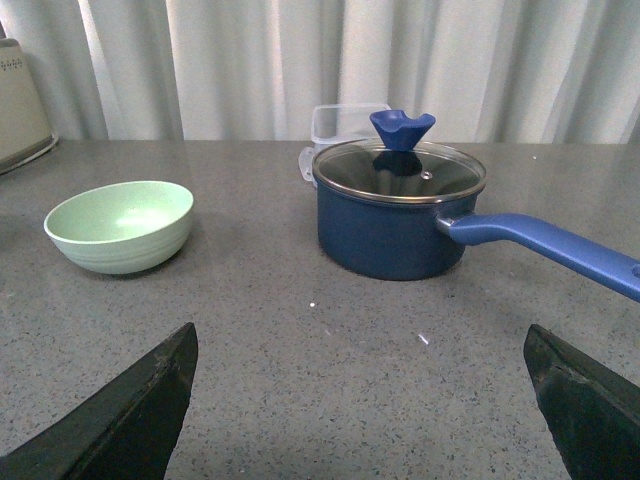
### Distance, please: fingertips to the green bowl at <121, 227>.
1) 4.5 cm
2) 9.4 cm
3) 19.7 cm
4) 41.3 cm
4) 41.3 cm

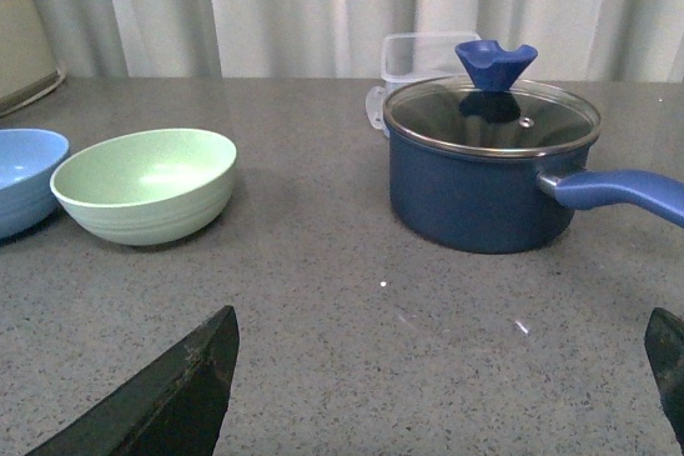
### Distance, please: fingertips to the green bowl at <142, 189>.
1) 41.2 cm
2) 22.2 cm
1) 41.2 cm

